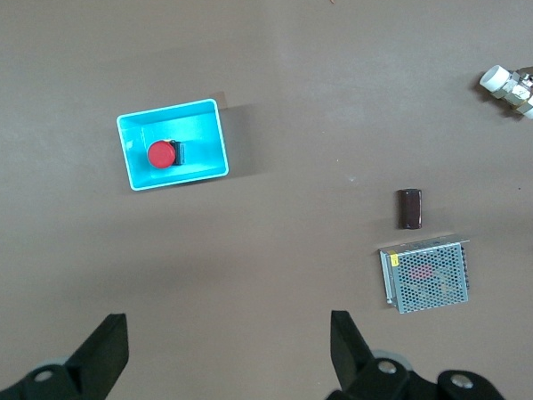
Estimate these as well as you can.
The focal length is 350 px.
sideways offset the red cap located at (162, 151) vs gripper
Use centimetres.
left 11.7
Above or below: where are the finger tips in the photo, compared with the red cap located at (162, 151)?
below
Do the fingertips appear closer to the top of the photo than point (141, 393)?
yes
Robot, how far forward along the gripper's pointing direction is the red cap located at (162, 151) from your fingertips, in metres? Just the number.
0.328
